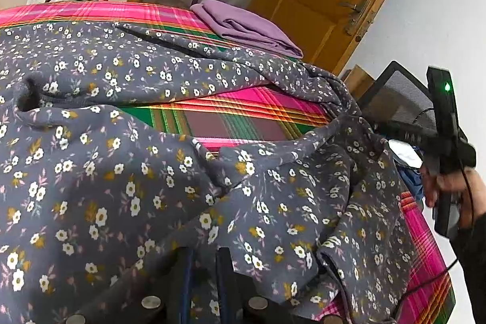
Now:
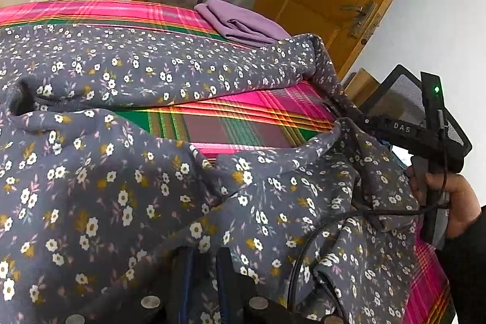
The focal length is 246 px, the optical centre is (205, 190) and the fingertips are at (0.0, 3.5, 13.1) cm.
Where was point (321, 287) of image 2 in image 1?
[324, 271]
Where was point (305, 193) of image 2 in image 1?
[303, 183]
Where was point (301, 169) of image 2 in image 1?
[298, 161]
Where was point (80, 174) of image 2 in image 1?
[88, 167]
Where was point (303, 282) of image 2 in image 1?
[305, 268]
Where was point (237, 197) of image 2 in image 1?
[241, 188]
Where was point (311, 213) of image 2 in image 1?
[310, 202]
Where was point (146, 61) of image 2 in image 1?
[147, 60]
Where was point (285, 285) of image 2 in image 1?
[289, 270]
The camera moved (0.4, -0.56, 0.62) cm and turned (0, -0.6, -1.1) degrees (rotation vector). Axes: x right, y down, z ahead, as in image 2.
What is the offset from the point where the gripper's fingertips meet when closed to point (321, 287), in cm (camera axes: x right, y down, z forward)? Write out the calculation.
Same point in image 1: (324, 271)
Lens distortion: too large to triangulate
Depth ≈ 13.3 cm
Right of the camera ≈ 7.2 cm
Down from the camera ≈ 6.1 cm
Offset = (right, down, depth) - fingertips = (7.2, 6.1, 13.3) - (0.0, 3.5, 13.1) = (7.2, 2.6, 0.2) cm
If I closed now, would that point be between the fingertips? no
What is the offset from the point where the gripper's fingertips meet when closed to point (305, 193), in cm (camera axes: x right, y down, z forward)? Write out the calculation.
Same point in image 1: (303, 183)
Lens distortion: small
Corrected for the turn = (303, 183) rotated by (0, 0.6, 1.1) degrees = (306, 185)
Shift in y = 185 - 193 = -8 px, too small to triangulate
Depth ≈ 18.1 cm
Right of the camera ≈ 7.8 cm
Down from the camera ≈ 0.2 cm
Offset = (right, down, depth) - fingertips = (7.8, 0.2, 18.1) - (0.0, 3.5, 13.1) = (7.8, -3.3, 5.0) cm
If I closed now, would that point be between the fingertips? no
